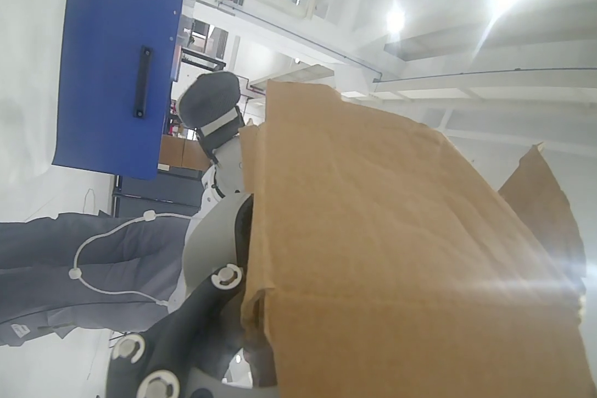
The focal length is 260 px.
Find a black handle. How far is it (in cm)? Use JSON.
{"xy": [145, 55], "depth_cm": 51.1}
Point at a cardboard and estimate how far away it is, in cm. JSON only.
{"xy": [418, 319], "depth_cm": 6.1}
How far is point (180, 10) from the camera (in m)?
0.520
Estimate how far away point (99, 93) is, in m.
0.501
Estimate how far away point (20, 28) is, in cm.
29.5
